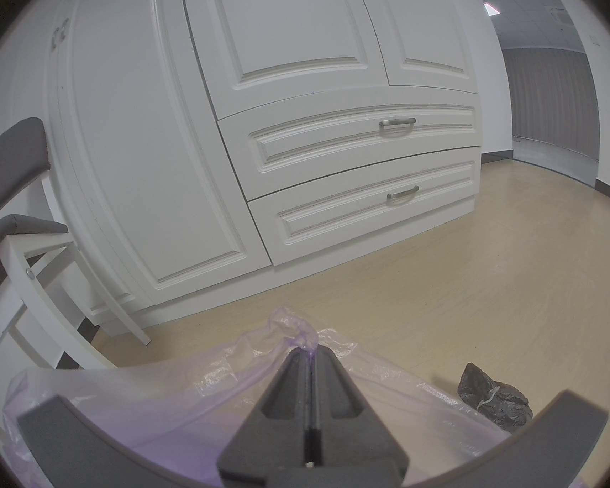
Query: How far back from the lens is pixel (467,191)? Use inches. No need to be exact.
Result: 20 in
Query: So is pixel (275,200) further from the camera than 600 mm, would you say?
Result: no
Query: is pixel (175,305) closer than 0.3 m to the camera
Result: no
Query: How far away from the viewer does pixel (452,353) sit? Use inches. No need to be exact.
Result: 9 in
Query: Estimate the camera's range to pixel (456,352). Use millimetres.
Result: 236 mm
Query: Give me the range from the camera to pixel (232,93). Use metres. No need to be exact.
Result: 0.29 m
